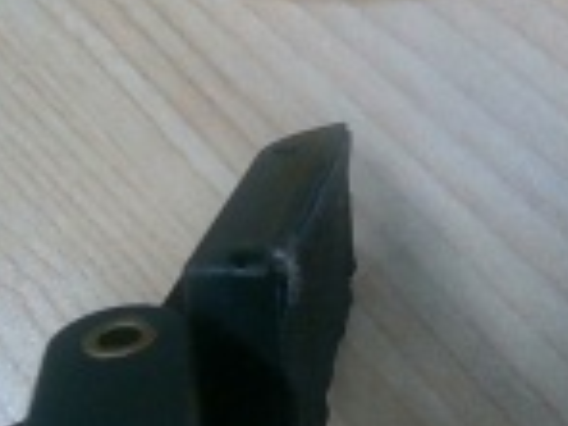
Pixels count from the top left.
Taking depth into account, point x=5, y=159 and point x=201, y=343 are 7 cm apart.
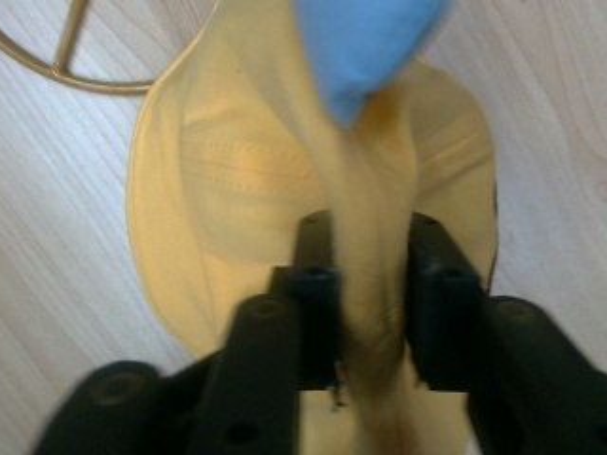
Taking depth into account, point x=107, y=363 and point x=505, y=38 are 25 cm apart.
